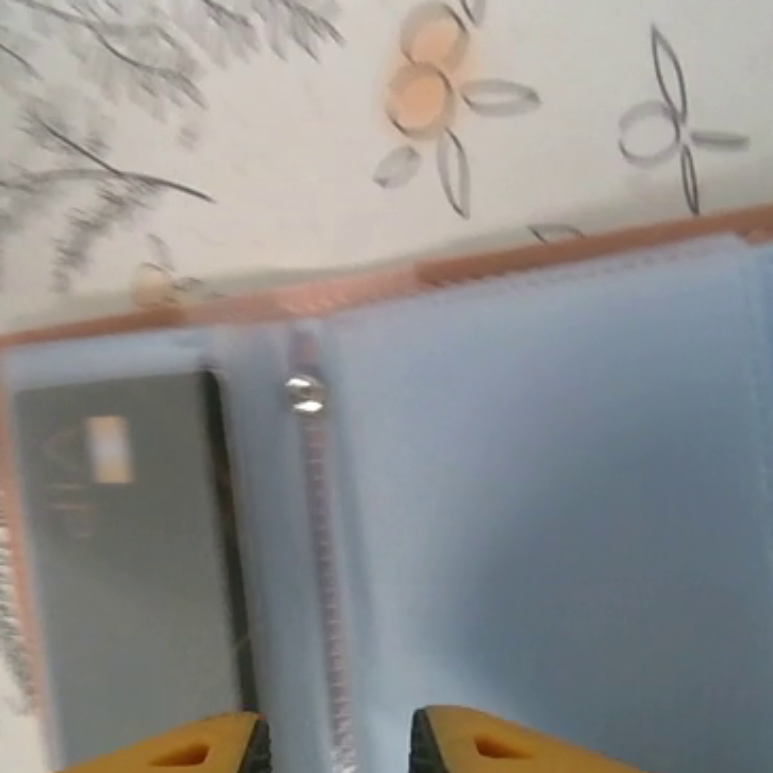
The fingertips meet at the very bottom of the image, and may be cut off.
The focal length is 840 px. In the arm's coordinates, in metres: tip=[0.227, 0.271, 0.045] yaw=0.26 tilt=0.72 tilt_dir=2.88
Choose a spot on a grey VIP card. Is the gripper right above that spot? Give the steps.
Grey VIP card: pixel (126, 469)
Spot straight below the gripper: (445, 684)
Gap right in the picture ≈ -0.052 m
Gap up in the picture ≈ 0.025 m
Picture right, in the arm's axes = (cos(yaw), sin(yaw)) = (cos(0.26), sin(0.26)) = (0.966, 0.257)
Picture up, in the arm's axes = (-sin(yaw), cos(yaw)) = (-0.257, 0.966)
Move = gap right × picture right + gap up × picture up = -0.052 × (0.966, 0.257) + 0.025 × (-0.257, 0.966) = (-0.057, 0.011) m
Target = tip + move = (0.227, 0.271) + (-0.057, 0.011) = (0.170, 0.282) m
Length of the move = √((-0.057)² + 0.011²) = 0.058 m
Lined up (within 0.02 m)? 0.058 ≥ 0.02, so no
